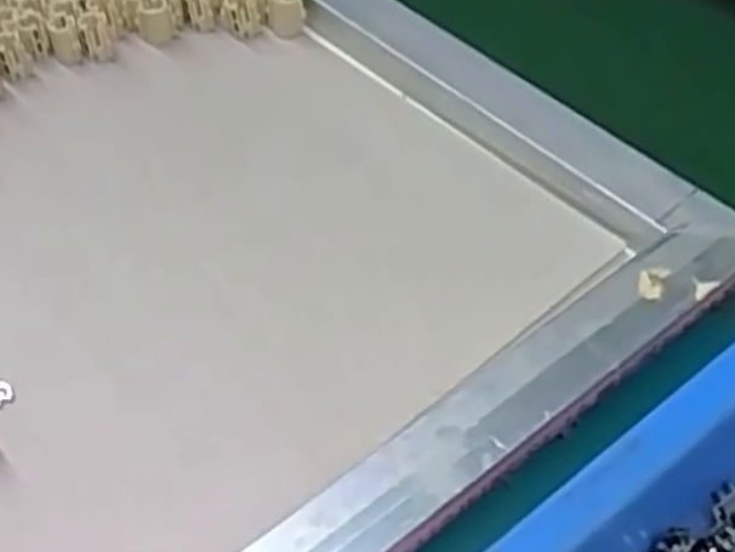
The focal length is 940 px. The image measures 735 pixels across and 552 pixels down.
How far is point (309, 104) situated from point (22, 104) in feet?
0.487

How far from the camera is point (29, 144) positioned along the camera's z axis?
1.518ft

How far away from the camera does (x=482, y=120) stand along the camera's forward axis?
44.0cm

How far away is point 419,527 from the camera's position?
0.980ft

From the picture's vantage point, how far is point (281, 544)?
0.290m

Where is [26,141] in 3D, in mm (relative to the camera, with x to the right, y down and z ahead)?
(-172, -67, 463)

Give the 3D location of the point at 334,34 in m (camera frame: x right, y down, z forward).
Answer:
(-0.019, -0.120, 0.482)

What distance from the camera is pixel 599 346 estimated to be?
34.7 cm

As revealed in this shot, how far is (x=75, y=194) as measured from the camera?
1.464 feet

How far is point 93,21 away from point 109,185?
0.304 feet

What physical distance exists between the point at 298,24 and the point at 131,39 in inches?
3.49

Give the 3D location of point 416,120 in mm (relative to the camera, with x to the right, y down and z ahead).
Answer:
(21, -72, 452)

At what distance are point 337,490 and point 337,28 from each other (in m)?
0.259

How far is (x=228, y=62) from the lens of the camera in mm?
491

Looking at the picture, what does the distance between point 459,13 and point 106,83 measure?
11.90 inches

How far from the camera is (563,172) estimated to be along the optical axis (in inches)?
16.35

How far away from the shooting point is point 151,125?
0.469 m

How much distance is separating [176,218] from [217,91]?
0.080m
